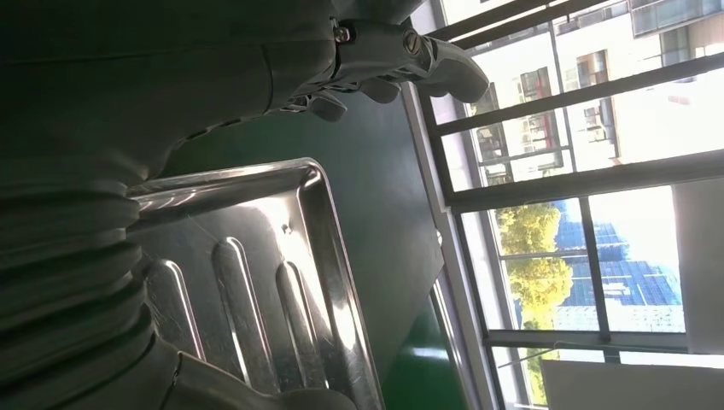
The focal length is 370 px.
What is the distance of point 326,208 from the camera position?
289 mm

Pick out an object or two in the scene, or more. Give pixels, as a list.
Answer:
- tray [255,257]
